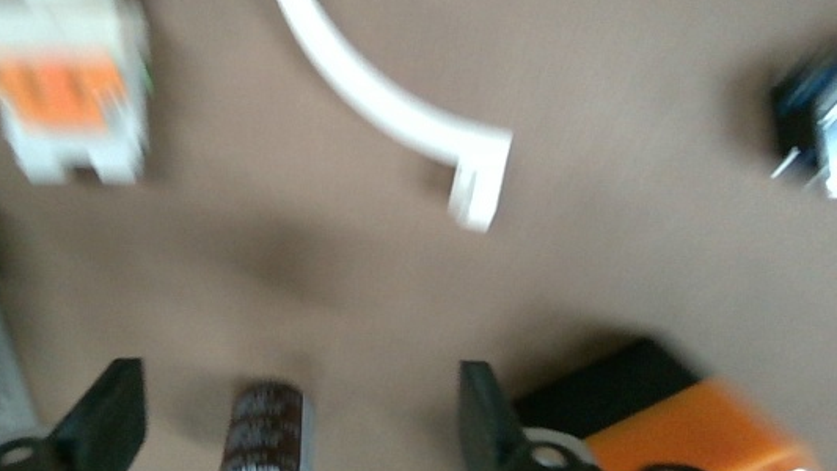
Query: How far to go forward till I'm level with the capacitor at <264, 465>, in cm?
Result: 0.5 cm
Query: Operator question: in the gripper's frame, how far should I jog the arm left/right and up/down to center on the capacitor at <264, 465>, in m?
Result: Left by 0.011 m / down by 0.022 m
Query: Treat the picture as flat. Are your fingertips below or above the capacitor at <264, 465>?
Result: Above
